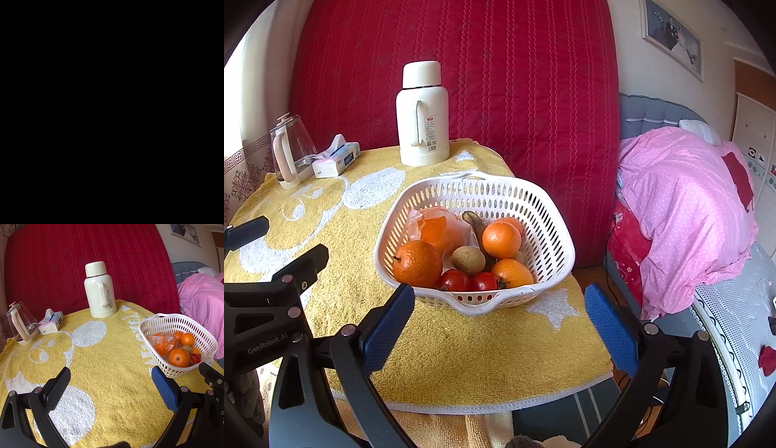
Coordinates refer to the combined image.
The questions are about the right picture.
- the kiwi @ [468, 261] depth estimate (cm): 17
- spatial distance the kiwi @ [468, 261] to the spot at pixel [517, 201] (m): 0.12
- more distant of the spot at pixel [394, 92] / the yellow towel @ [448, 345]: spot at pixel [394, 92]
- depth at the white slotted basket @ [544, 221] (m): 0.23
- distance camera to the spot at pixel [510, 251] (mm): 199
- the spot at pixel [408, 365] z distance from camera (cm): 14
